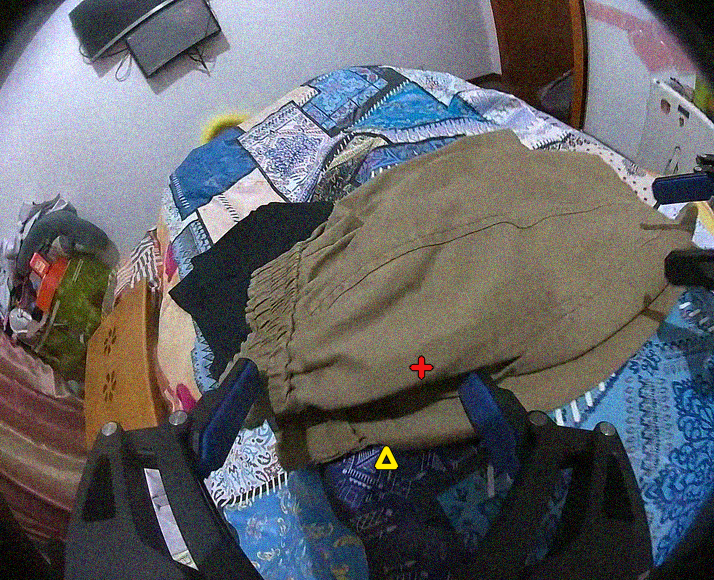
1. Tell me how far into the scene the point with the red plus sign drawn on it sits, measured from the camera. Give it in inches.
3.9
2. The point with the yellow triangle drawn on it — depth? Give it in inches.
4.7
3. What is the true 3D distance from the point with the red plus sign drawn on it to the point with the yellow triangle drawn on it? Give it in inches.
2.4
